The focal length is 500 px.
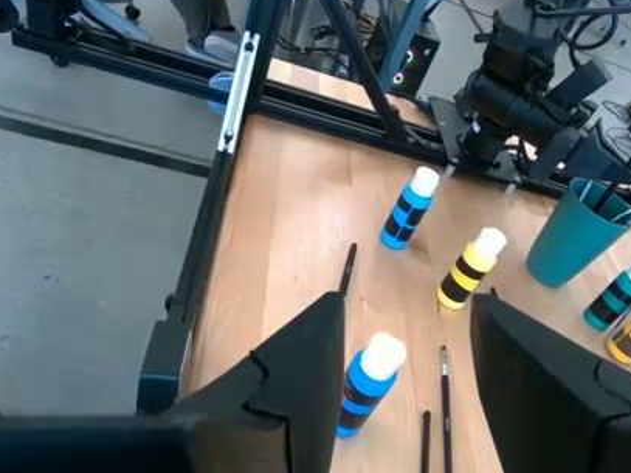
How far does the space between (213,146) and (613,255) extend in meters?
1.537

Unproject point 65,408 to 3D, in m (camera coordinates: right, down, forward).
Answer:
(-0.531, 0.370, 1.144)

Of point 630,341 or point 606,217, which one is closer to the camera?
point 630,341

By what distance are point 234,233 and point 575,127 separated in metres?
0.378

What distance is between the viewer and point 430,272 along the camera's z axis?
22.41 inches

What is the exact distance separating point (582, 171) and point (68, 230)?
1.377 m

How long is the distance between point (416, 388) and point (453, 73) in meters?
3.120

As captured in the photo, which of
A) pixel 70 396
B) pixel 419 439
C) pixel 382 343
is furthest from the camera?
pixel 70 396

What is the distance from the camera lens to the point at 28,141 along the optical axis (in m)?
1.702

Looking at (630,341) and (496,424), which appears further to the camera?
(630,341)

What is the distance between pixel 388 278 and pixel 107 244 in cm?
116.2

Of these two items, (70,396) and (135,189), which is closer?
(70,396)

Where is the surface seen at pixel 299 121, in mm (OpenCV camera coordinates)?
(-20, -160, 707)

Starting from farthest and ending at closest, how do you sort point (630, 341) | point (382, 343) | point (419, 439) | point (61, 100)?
point (61, 100) → point (630, 341) → point (419, 439) → point (382, 343)

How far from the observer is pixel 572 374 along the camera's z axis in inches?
2.62

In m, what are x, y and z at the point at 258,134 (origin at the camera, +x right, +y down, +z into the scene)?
(-0.072, -0.133, 0.665)

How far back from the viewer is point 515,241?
0.665 metres

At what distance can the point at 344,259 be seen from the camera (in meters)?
0.541

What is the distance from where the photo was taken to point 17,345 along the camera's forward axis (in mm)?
1215

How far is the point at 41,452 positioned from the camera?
3.7 centimetres

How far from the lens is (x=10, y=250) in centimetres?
139.1

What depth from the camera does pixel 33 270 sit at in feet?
4.483

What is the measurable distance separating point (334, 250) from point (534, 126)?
10.23 inches
